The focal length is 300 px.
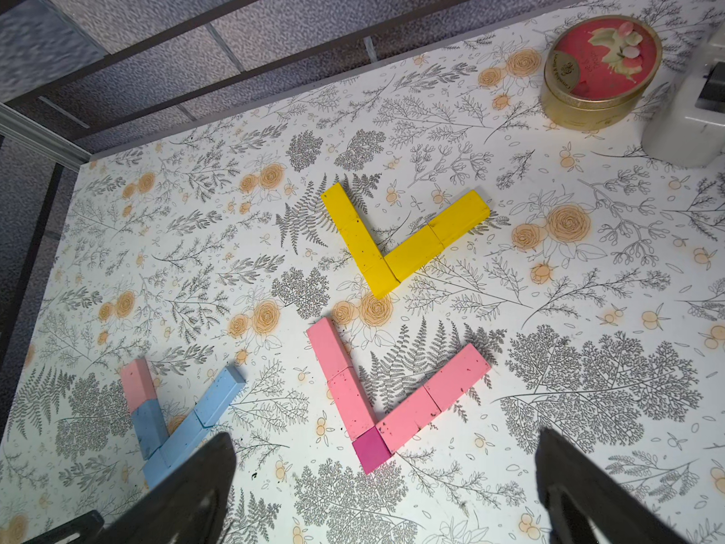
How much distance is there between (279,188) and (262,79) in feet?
0.668

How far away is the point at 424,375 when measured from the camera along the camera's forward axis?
31.1 cm

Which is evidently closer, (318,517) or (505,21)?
(318,517)

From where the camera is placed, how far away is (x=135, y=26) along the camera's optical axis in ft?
1.499

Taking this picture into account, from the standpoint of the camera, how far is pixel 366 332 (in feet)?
1.135

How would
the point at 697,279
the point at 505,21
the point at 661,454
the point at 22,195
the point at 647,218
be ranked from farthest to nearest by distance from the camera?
the point at 22,195 → the point at 505,21 → the point at 647,218 → the point at 697,279 → the point at 661,454

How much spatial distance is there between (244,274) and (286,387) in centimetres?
15.8

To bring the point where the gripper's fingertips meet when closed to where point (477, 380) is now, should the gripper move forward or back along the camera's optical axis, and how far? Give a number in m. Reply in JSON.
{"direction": "forward", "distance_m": 0.188}

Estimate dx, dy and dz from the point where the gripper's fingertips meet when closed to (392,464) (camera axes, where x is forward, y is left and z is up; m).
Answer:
(0.205, -0.024, -0.126)

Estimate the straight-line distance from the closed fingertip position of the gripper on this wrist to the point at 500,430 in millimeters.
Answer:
233

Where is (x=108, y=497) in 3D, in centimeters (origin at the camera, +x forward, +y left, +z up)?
(41.1, 32.3, -27.0)

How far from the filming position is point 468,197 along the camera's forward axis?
1.081 feet

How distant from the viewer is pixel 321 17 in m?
0.436

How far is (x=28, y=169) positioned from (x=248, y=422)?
2.192 ft

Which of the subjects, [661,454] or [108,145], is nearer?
[661,454]

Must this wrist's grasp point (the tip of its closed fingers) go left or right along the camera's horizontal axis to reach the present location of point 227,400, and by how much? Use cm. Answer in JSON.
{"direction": "left", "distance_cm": 16.7}

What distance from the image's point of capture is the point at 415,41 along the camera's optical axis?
45.5 cm

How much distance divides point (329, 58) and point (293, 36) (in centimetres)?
5.8

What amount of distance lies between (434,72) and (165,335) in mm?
507

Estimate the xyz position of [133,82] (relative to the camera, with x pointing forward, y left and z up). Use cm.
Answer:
(53.6, 37.7, 29.3)

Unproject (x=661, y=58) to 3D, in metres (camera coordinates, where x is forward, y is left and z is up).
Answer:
(0.272, -0.284, 0.189)

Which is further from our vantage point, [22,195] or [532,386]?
[22,195]

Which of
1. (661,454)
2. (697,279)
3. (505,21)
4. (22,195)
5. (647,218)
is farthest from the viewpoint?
(22,195)

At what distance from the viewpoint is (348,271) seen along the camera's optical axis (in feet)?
1.232

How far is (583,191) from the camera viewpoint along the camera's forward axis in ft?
0.994

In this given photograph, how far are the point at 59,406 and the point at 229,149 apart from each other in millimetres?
445

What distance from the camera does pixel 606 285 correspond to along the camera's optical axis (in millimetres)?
273
